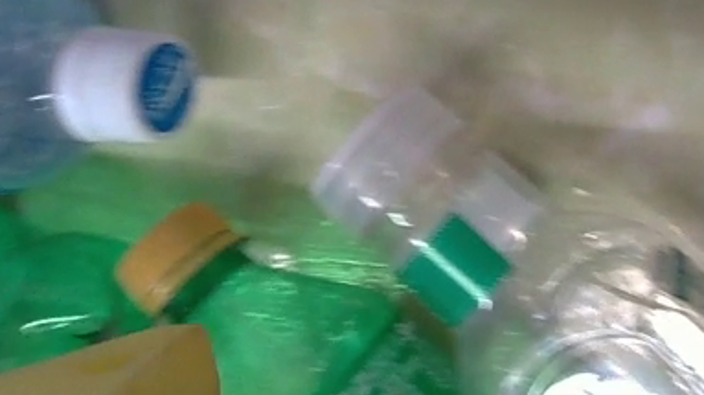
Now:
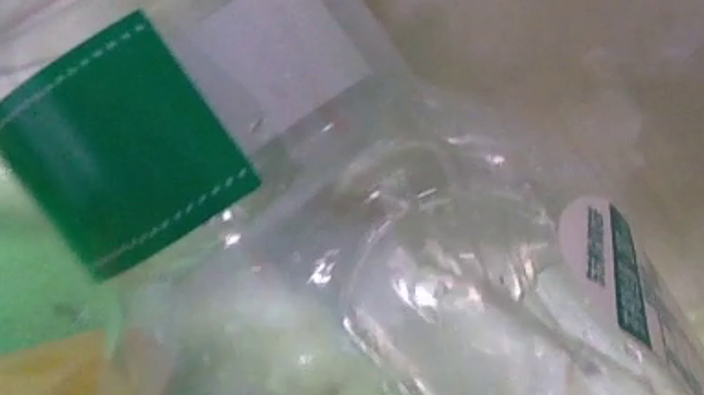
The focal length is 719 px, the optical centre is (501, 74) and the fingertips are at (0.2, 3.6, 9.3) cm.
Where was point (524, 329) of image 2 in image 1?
[633, 301]
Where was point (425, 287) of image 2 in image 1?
[590, 290]
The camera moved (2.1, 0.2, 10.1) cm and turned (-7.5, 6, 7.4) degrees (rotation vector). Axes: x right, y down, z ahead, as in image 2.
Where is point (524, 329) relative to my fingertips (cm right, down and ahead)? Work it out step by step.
Same point in image 1: (633, 301)
Lens distortion: small
With the camera's turn undone = (633, 301) rotated by (7.5, -6, -7.4) degrees = (575, 186)
Disparity in y = 186 - 329 = -143 px
Pixels from centre = 186 - 74 = 112 px
Depth = (focal length * move down - pixels from centre * move ahead) / disparity = (719 * 0.2 - 112 * 10.1) / (-143) = (143.8 - 1131.2) / (-143) = -987.4 / (-143) = 6.9 cm
Right of the camera = (x - centre x) * depth / focal length = (524 - 501) * 6.9 / 719 = 0.2 cm
Down from the camera = (y - centre y) * depth / focal length = (329 - 74) * 6.9 / 719 = 2.4 cm
From the fingertips = (right, down, depth) - fingertips = (0.2, 2.4, 6.9) - (0.2, 3.6, 9.3) = (0.0, -1.2, -2.4) cm
Would the fingertips close on that exact spot? no
